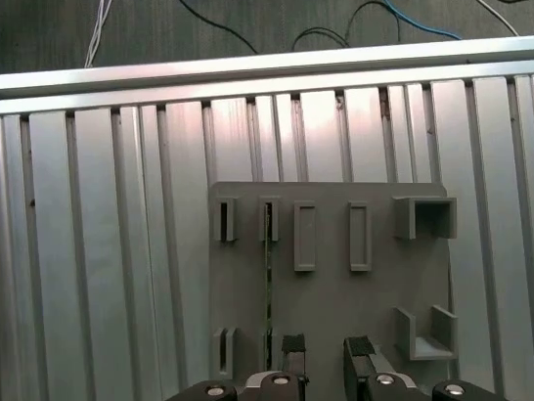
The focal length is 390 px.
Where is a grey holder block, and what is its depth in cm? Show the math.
Pixel: (437, 345)
Endpoints: (395, 334), (456, 331)
Span in pixels = sqrt((456 - 395)**2 + (334 - 331)**2) = 61 px
True span ~ 4.8 cm
Distance from the camera = focal length * true span / span in pixels = 390 * 4.8 / 61 = 30.7 cm
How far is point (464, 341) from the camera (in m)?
0.343
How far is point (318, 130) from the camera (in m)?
0.345
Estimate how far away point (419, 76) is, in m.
0.349
